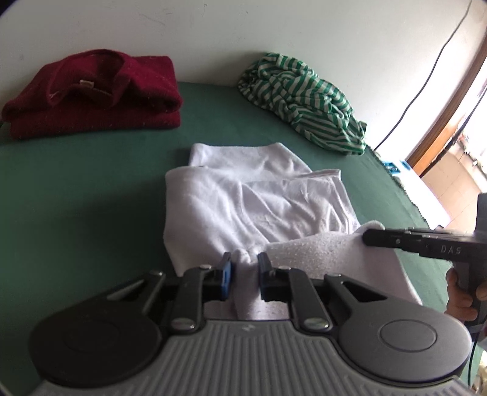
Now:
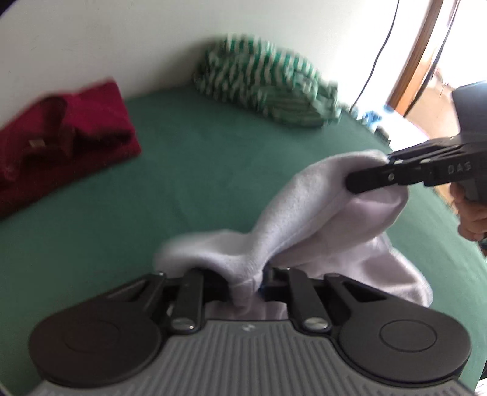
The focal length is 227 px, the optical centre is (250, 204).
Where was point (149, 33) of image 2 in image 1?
[212, 28]
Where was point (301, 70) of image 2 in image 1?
[338, 102]
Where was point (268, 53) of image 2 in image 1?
[312, 78]
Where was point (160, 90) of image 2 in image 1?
[206, 84]
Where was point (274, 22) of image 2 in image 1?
[323, 53]
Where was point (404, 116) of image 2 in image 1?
[420, 176]
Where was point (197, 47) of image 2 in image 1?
[250, 57]
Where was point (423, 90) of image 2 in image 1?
[443, 154]
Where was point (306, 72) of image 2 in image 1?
[342, 105]
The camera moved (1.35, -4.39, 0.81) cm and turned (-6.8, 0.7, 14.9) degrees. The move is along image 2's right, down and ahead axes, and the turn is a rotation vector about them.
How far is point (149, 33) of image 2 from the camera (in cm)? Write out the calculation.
In image 1: (212, 28)
Lens distortion: too large to triangulate
Estimated depth ~ 29.8 cm
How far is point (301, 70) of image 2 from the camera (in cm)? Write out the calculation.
In image 1: (338, 102)
Lens distortion: too large to triangulate
Estimated depth ~ 39.4 cm
